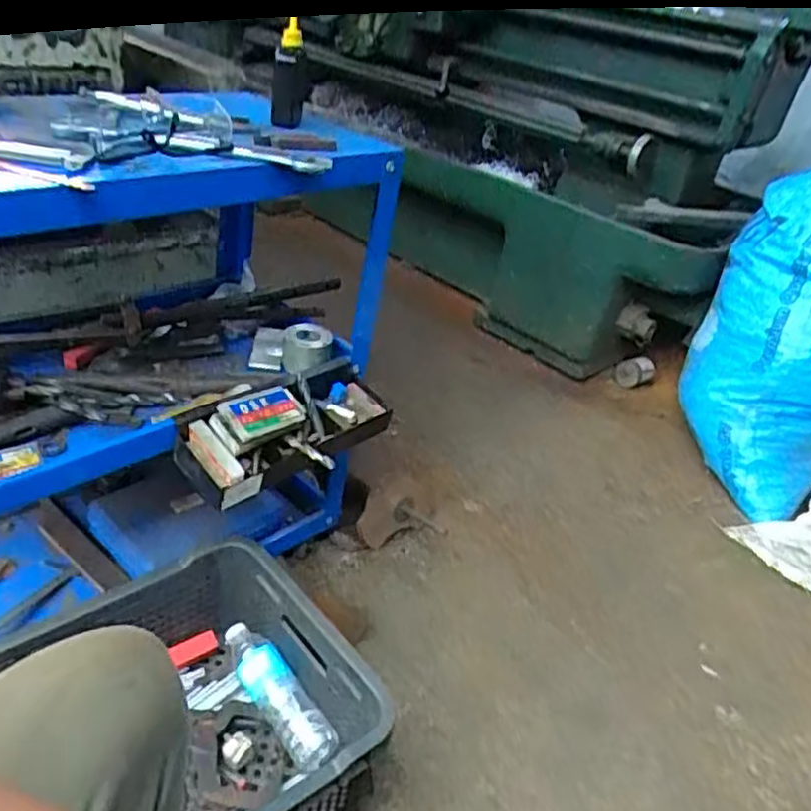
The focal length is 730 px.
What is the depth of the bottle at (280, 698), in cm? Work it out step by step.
Opposite edges: (232, 625), (324, 762)
True size ≈ 21.8 cm
Apparent size = sqrt((324 - 232)^2 + (762 - 625)^2) = 165 px
Depth = focal length * true size / apparent size = 730 * 21.8 / 165 = 96.4 cm
